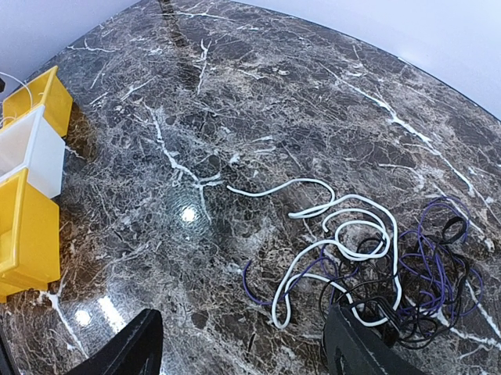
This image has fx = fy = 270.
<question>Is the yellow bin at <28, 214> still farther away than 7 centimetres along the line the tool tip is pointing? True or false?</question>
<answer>true</answer>
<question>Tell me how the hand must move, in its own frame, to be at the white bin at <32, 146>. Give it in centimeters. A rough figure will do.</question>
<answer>left by 26 centimetres / up by 2 centimetres / forward by 19 centimetres</answer>
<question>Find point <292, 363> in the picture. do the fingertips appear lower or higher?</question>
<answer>higher</answer>
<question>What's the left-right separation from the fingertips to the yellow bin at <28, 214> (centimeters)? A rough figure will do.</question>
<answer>left by 23 centimetres</answer>
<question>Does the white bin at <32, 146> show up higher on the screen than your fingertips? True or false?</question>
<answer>true</answer>
